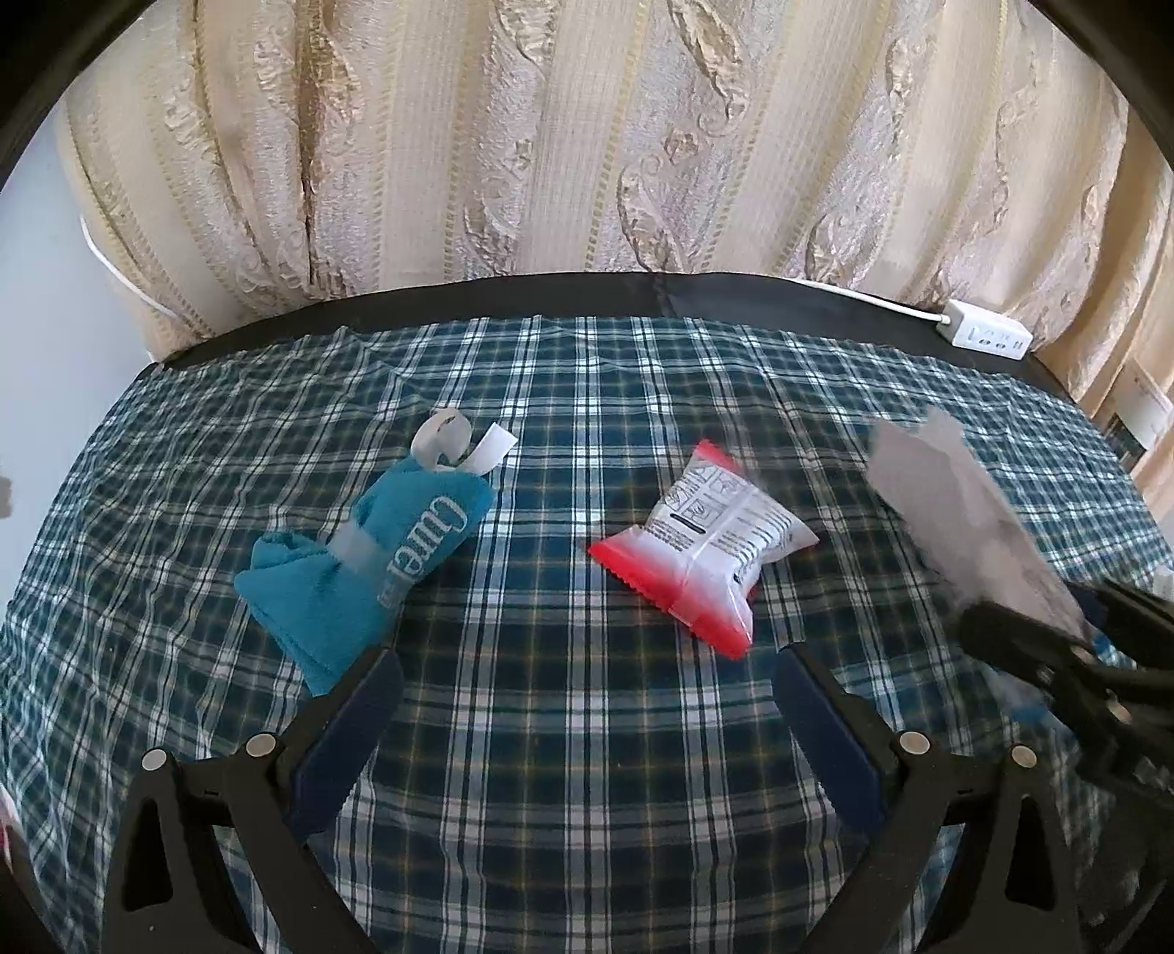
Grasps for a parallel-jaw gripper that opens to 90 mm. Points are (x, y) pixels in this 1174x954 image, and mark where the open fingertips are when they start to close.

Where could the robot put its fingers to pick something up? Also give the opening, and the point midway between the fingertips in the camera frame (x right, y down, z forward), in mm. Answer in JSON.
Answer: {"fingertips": [[647, 489], [799, 596]], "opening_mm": 76, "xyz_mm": [52, 10, 174]}

